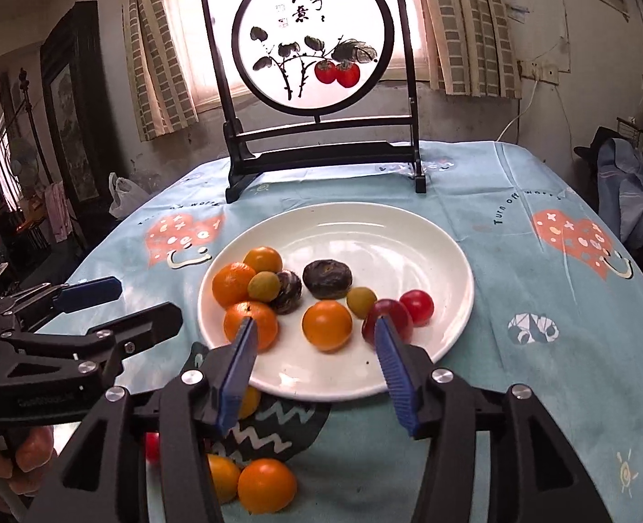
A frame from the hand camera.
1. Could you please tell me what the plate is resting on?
The plate is resting on a table covered with a light blue patterned cloth.
2. From this vantage point, how far off is the point at (502,146)? Measure in mm. Reply in plain English.
The point at (502,146) is at a depth of 517 mm.
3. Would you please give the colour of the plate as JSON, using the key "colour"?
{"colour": "white"}
4. Please tell me the depth of the point at (116,120) as seen from the camera. Measure in mm. Reply in plain English.
The distance between the lens and the point at (116,120) is 1144 mm.
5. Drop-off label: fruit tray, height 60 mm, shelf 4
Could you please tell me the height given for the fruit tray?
60 mm
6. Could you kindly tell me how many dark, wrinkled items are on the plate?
There are two dark, wrinkled items on the plate.
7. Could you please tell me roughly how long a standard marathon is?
A standard marathon is about 42.2 kilometres long.
